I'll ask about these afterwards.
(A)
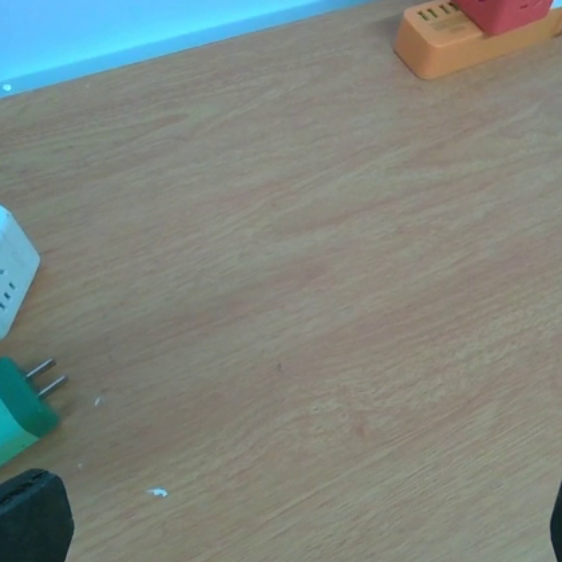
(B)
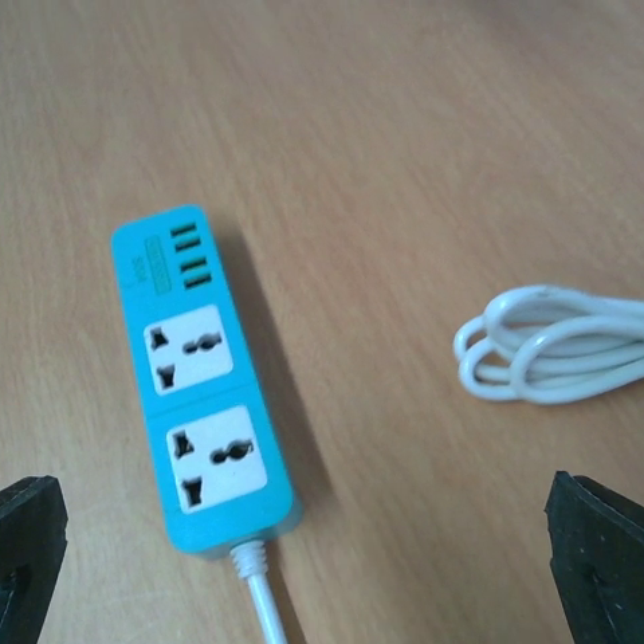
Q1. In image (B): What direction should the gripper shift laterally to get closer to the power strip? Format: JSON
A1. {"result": "left"}

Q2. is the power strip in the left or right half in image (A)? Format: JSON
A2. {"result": "right"}

